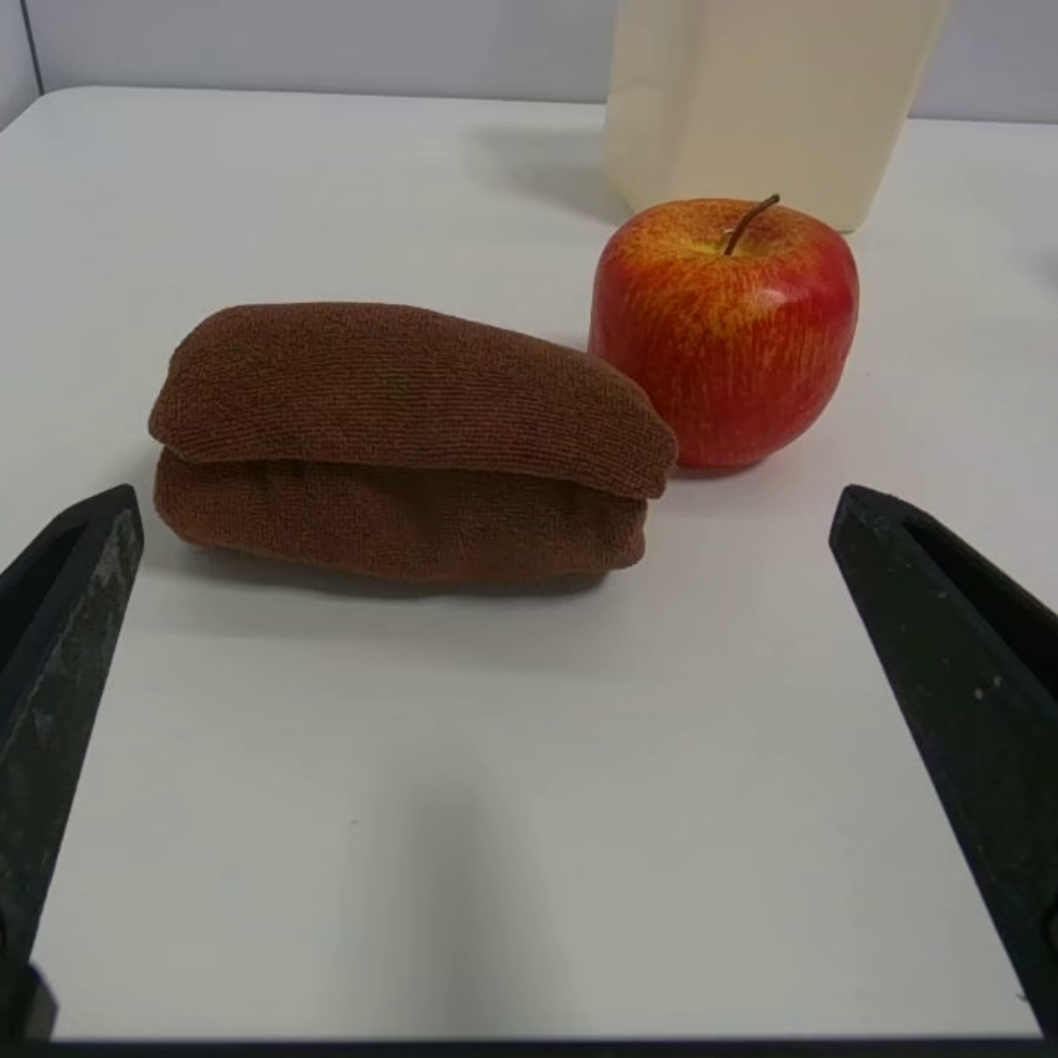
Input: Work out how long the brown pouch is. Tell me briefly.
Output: 119 millimetres end to end.
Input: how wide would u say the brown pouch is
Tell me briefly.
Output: About 66 millimetres across.
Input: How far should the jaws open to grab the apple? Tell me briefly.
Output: About 73 millimetres, judging by the image.
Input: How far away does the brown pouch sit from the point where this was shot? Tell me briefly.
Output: The camera is 217 millimetres from the brown pouch.
